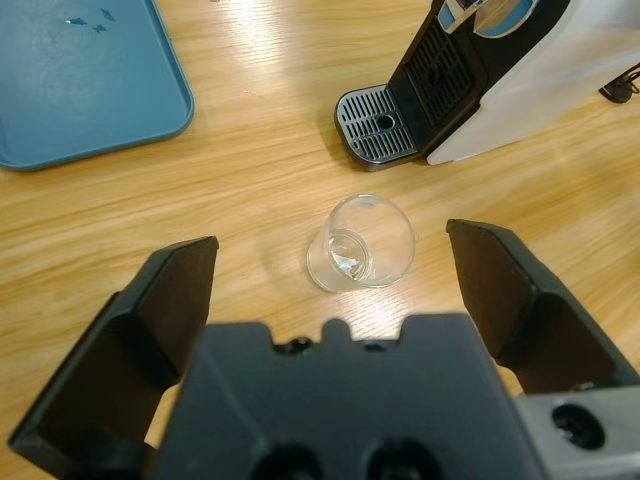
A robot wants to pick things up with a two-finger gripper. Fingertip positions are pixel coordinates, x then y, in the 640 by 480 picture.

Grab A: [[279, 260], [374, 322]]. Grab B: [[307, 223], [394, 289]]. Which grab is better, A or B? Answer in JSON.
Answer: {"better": "B", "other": "slips"}

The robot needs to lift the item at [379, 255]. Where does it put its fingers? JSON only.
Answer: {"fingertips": [[334, 196], [394, 290]]}

